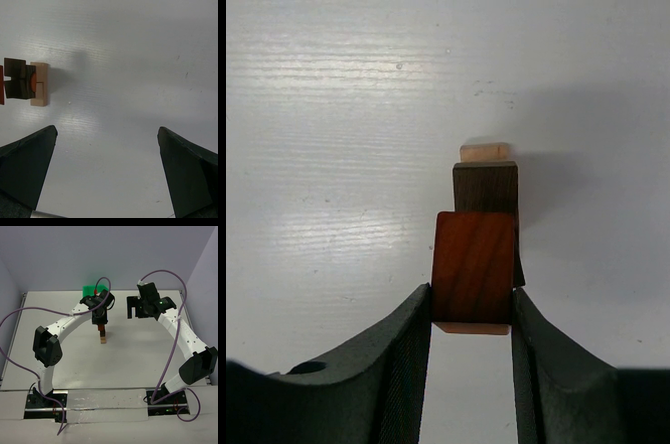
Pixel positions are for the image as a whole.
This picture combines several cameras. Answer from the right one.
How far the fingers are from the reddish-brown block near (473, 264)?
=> About 1.1 cm
